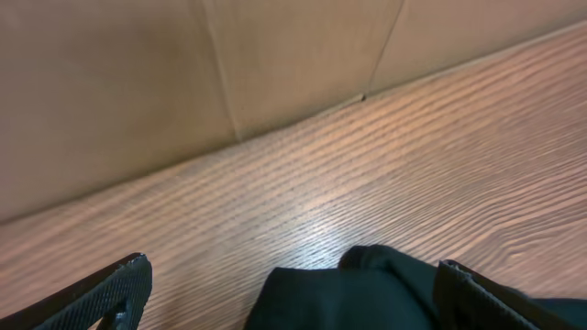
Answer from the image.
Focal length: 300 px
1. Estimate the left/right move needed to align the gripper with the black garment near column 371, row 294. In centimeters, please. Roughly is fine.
Close to 5 centimeters to the right.
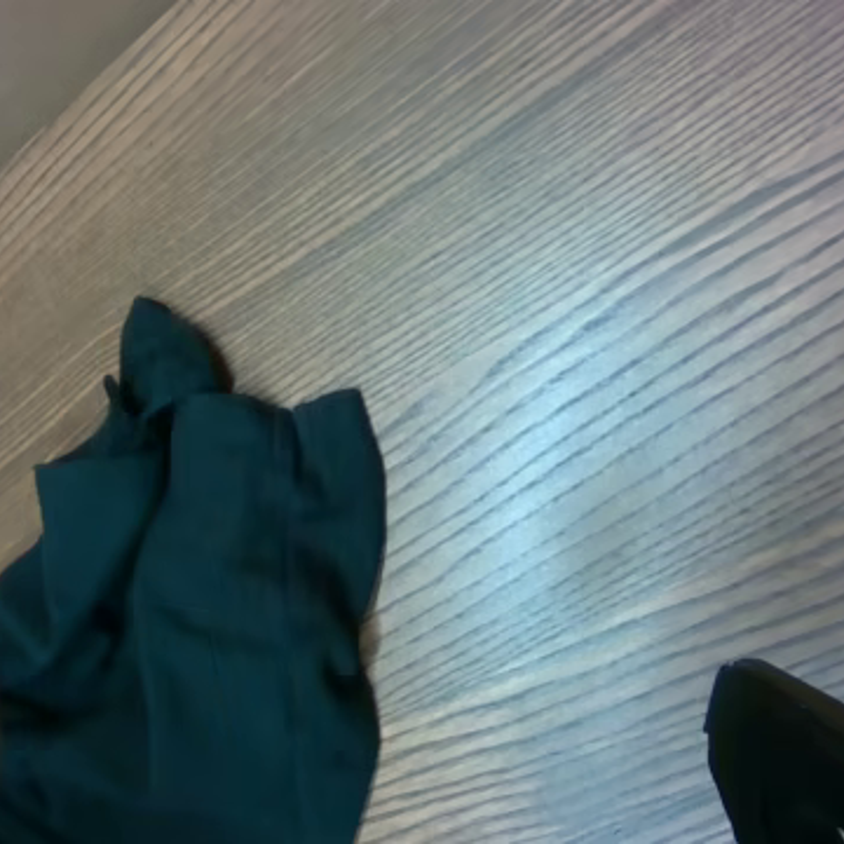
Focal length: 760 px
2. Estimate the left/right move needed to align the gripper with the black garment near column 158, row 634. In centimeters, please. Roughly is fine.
Close to 10 centimeters to the left.
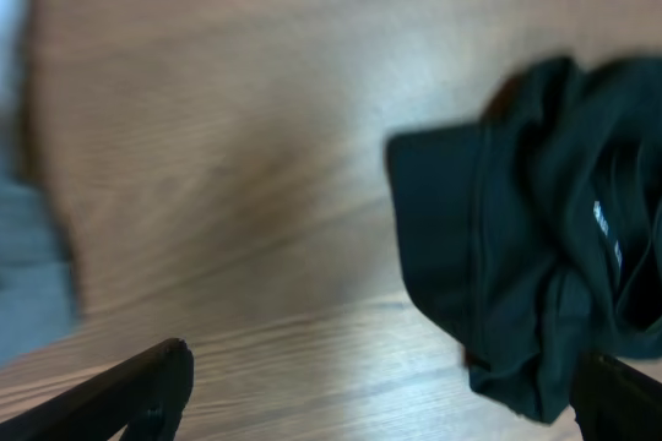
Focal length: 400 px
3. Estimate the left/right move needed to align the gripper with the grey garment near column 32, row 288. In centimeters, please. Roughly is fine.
Close to 22 centimeters to the left.
